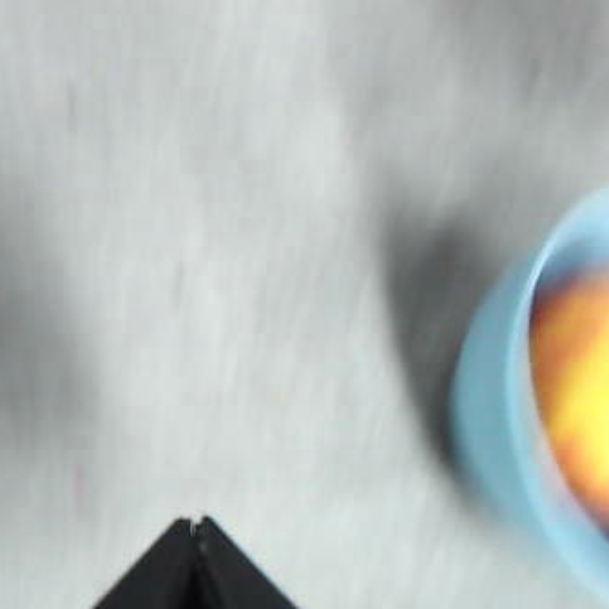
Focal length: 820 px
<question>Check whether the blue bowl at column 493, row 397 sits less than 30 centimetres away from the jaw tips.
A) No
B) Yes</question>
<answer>B</answer>
